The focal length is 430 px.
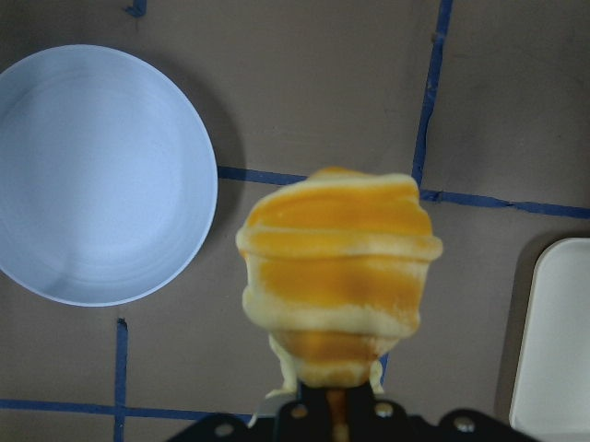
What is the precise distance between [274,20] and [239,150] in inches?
4.19

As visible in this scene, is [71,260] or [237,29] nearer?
[237,29]

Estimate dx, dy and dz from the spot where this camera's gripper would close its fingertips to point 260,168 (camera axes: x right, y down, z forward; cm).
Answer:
(-4.3, -10.4, 20.6)

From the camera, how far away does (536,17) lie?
1.155ft

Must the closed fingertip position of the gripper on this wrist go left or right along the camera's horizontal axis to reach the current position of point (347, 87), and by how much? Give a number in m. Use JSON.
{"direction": "right", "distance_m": 0.030}

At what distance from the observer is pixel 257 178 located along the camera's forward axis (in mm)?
368

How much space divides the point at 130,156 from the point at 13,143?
0.09 m

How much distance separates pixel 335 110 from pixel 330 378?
277 millimetres

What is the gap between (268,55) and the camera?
0.34 m

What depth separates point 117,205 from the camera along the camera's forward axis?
0.36 metres

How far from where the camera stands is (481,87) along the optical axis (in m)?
0.36

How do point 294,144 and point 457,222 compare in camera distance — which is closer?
point 294,144

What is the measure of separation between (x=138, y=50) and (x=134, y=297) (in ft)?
0.66

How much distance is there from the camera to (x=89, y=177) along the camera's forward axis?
352 mm

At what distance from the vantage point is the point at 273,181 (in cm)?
36.9

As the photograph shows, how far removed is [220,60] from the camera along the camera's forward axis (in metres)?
0.34

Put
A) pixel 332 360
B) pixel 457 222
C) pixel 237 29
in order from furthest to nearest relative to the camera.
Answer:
pixel 457 222
pixel 237 29
pixel 332 360

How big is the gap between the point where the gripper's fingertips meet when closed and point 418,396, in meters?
0.31

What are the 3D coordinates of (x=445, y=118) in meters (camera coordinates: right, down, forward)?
(0.128, -0.089, 0.367)

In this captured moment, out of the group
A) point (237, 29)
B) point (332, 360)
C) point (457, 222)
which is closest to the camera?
point (332, 360)

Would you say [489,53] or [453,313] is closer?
[489,53]

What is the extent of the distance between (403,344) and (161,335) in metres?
0.23

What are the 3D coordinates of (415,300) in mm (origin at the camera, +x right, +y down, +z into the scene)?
(34, 22, 121)

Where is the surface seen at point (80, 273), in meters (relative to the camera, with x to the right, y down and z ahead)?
(-0.186, 0.044, 0.369)

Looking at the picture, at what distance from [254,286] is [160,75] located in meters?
0.26

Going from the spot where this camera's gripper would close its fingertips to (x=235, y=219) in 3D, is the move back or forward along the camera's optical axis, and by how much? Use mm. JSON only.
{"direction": "forward", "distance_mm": 214}

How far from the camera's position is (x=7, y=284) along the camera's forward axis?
37.1 cm
